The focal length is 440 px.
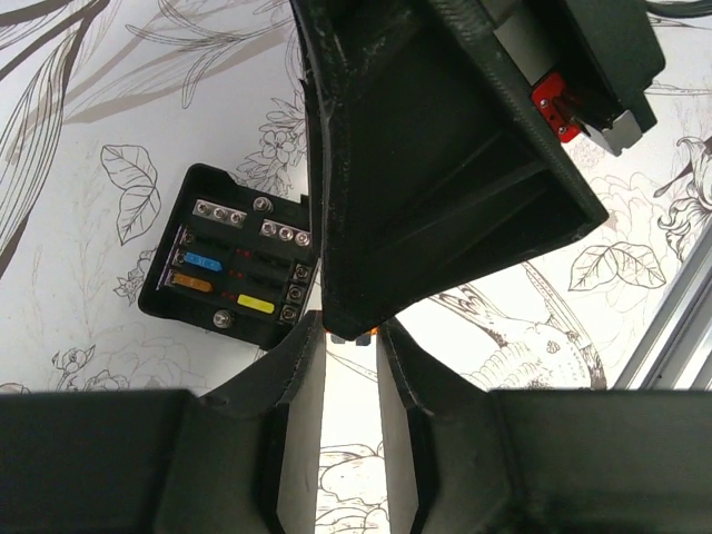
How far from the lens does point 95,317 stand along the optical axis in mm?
260

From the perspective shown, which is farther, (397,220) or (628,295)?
(628,295)

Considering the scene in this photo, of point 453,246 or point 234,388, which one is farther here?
point 453,246

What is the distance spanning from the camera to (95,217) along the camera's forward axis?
0.884 feet

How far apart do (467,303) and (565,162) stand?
0.634 ft

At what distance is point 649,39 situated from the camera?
80 mm

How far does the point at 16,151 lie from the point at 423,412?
32.1 centimetres

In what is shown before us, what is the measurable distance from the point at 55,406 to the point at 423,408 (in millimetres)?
49

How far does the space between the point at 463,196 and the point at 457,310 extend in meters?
0.184

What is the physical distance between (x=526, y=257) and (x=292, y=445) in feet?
0.231

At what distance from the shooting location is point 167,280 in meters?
0.239

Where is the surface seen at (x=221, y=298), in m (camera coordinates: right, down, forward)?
(-0.075, 0.017, 0.241)

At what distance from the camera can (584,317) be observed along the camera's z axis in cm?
27.7

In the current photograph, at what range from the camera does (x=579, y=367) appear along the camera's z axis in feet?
0.893

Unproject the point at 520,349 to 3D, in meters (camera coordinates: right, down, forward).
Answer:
(0.102, 0.051, 0.272)

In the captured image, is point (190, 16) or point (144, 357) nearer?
point (144, 357)

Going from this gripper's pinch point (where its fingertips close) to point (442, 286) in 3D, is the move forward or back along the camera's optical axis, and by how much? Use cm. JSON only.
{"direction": "back", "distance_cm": 2.9}

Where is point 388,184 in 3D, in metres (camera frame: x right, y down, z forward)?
(0.007, -0.020, 0.101)

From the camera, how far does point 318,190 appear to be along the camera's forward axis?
14.6 centimetres

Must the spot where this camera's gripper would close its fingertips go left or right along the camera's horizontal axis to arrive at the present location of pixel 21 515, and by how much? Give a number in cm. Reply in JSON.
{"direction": "left", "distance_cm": 1.6}

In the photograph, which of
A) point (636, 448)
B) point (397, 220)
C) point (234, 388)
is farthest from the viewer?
point (397, 220)

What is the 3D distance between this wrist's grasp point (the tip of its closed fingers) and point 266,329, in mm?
108

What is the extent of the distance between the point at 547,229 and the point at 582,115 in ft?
0.087

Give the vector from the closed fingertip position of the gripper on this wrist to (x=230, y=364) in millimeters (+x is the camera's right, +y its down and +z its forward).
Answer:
(-69, 39, 111)

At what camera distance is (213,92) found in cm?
28.6

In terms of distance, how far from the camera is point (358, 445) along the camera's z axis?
258 mm

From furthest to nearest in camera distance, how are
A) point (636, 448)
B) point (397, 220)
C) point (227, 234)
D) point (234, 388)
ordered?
1. point (227, 234)
2. point (397, 220)
3. point (234, 388)
4. point (636, 448)
